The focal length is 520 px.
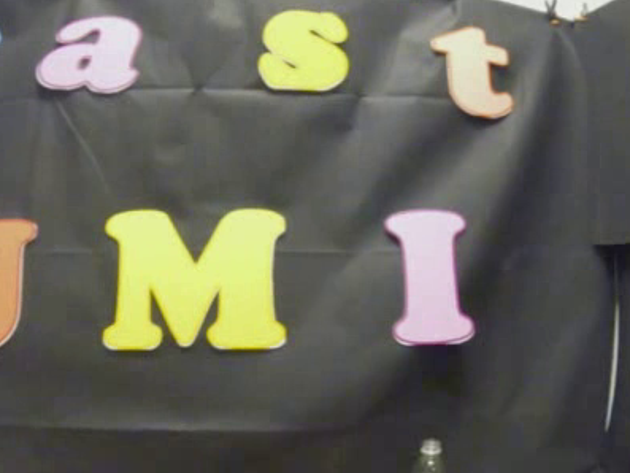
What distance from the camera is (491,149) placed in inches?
44.02

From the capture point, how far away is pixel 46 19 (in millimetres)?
982

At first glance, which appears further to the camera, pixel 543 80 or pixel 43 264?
pixel 543 80

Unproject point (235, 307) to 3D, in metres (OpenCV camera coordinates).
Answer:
(-0.151, 0.150, 0.955)

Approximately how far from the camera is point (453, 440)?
0.939 meters

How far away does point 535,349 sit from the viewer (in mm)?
1020

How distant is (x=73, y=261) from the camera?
36.04 inches

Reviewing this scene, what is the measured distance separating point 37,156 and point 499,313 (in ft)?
3.382

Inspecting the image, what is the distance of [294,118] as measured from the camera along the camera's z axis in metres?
1.058

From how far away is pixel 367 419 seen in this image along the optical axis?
922 mm

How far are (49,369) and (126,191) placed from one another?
0.421m

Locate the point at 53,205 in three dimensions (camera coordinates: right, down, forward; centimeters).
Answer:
(-51.1, -9.3, 92.0)

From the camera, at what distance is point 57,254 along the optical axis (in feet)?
2.983

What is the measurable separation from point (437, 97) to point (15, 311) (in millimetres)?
1044

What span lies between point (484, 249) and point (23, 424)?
1.028 m

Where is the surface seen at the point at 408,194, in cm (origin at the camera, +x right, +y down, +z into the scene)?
(19.6, -10.5, 106.9)

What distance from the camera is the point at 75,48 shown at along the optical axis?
98.4 centimetres

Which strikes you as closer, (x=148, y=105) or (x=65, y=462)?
(x=65, y=462)

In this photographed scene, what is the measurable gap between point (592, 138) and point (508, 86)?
0.264 m

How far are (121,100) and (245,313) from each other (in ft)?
1.874
